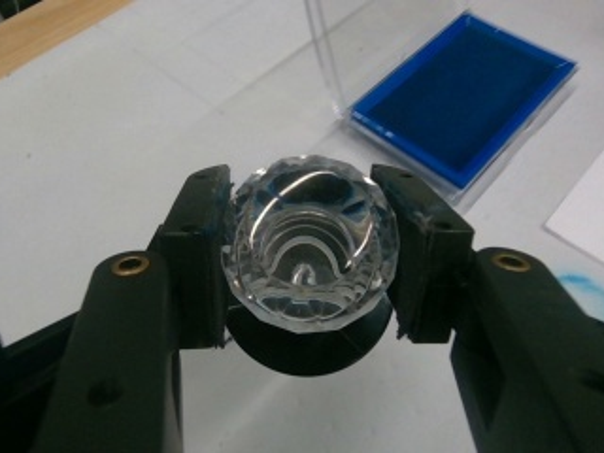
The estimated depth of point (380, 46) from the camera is 0.31 meters.
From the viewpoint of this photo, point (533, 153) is 0.26 meters away.
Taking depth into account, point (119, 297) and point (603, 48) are 0.37 meters apart.
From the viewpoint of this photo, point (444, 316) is 0.09 meters away.
